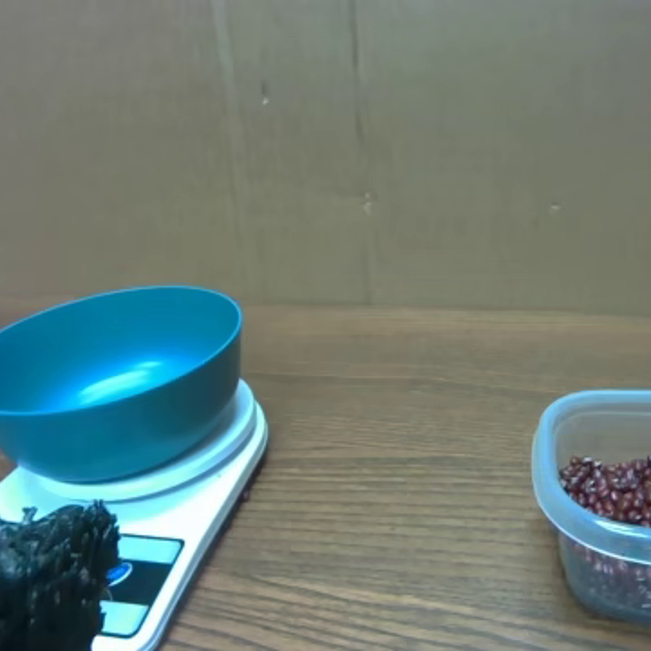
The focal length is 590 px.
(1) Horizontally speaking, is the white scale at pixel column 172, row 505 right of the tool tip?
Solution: no
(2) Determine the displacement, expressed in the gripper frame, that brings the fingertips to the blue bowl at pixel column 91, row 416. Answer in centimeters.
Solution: 16.0 cm left, 9.7 cm down and 17.9 cm forward
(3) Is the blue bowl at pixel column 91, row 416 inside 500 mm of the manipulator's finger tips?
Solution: yes
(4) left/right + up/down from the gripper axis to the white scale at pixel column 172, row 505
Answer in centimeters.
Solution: 13.5 cm left and 16.8 cm down
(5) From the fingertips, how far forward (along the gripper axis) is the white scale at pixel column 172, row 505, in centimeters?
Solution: around 19.4 cm
